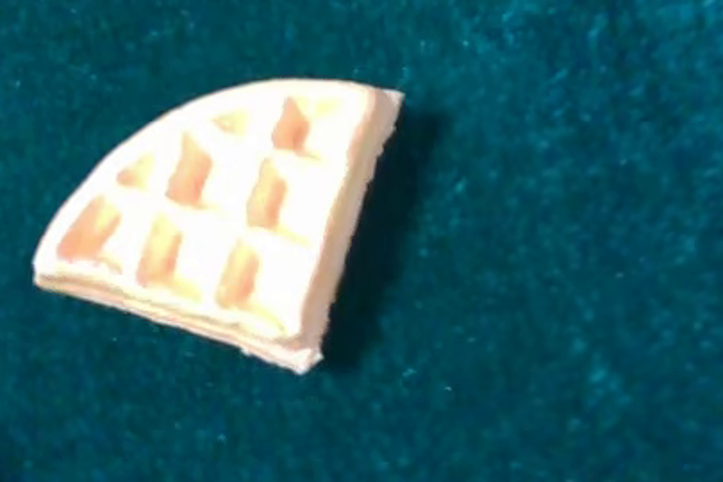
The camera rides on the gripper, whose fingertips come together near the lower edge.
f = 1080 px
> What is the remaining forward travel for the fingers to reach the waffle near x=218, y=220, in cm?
17.7
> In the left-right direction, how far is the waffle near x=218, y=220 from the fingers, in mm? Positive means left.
35
